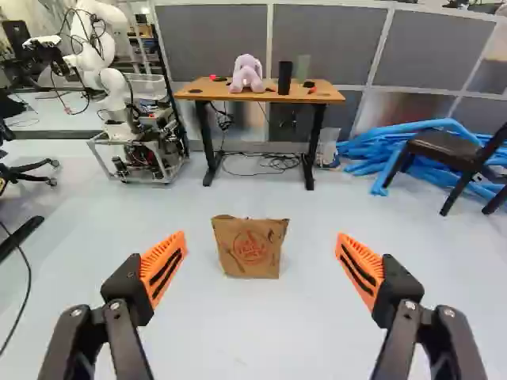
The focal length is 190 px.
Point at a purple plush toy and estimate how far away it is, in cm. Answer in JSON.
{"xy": [247, 72], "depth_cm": 112.0}
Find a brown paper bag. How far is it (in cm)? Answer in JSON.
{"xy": [252, 248], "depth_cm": 93.4}
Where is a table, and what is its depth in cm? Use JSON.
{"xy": [214, 93], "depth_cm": 110.7}
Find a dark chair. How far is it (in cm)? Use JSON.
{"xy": [455, 150], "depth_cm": 118.0}
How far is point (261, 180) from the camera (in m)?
1.662
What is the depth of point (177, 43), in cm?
141.9
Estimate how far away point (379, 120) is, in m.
1.727
